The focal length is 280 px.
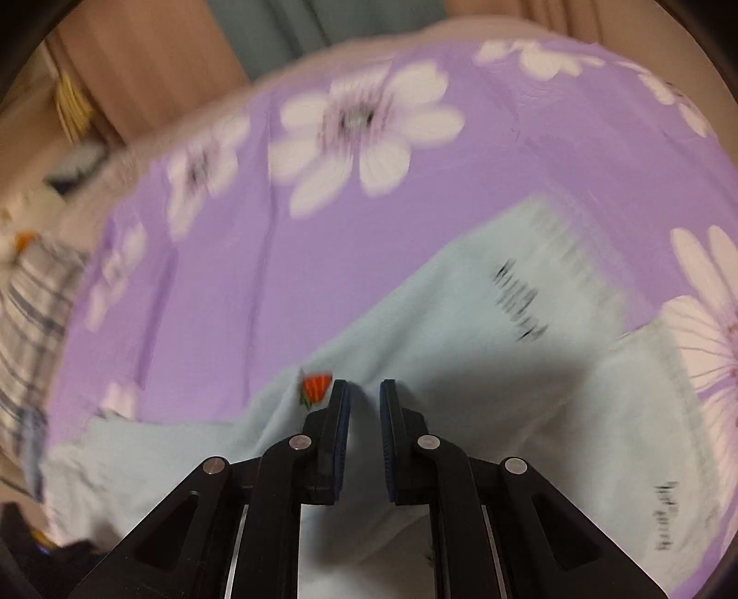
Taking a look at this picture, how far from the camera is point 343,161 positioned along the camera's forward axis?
10.40 inches

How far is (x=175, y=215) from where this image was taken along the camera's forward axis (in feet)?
1.246

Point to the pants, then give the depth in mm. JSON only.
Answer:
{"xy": [461, 346], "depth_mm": 144}

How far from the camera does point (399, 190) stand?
0.220 metres

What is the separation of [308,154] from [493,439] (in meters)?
0.323

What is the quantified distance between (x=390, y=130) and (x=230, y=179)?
0.732 feet

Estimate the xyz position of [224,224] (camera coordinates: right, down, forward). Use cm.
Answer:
(-16.7, -10.6, 28.8)

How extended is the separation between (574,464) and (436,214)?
17.8cm

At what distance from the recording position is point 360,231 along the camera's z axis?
8.21 inches

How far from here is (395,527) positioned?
113 millimetres

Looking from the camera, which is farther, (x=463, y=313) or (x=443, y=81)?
(x=443, y=81)

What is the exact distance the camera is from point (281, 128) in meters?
0.305

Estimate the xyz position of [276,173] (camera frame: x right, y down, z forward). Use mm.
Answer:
(-105, -164, 287)

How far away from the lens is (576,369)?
118 mm

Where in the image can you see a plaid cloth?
(27, 300)

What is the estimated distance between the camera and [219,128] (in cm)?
37.9

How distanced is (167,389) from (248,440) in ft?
0.373

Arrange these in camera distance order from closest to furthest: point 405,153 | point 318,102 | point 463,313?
point 463,313 < point 405,153 < point 318,102

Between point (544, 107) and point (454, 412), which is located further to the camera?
point (544, 107)
